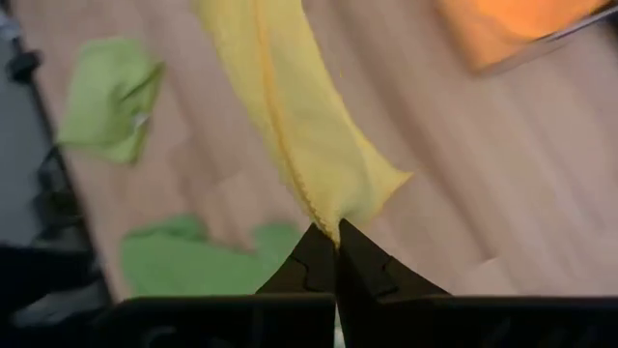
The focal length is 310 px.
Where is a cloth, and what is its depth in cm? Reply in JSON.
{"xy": [117, 75], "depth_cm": 44.0}
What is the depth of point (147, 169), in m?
0.45
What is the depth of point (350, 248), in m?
0.08
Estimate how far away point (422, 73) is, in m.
0.40
